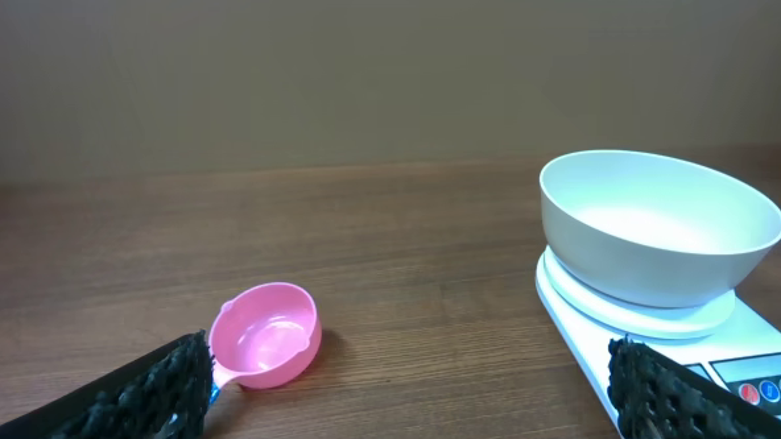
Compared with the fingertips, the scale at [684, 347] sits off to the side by 0.182 m right.
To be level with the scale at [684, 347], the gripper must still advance 0.150 m.
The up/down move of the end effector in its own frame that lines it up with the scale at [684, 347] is 0.142 m down.
